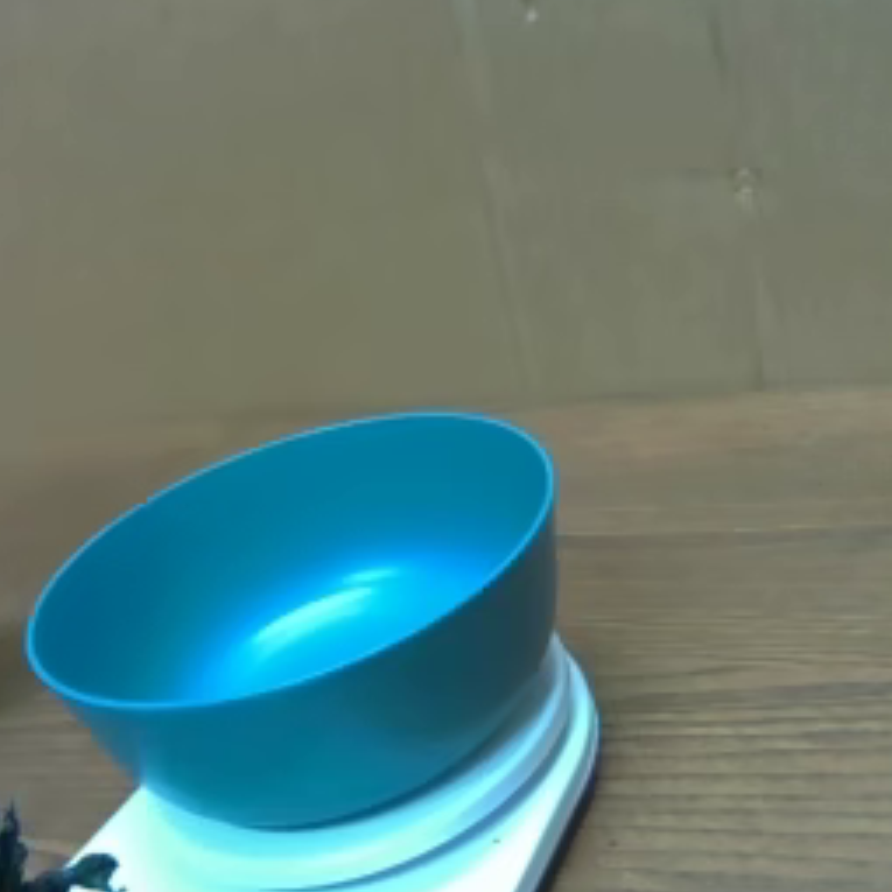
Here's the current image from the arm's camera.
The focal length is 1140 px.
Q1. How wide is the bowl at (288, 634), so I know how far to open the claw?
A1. 13.4 cm.

